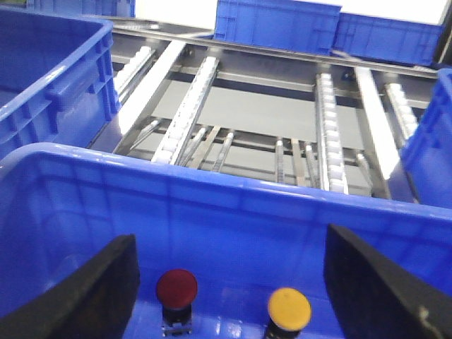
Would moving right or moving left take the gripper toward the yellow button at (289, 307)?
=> Right.
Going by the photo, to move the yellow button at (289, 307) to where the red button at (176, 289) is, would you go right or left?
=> Left.
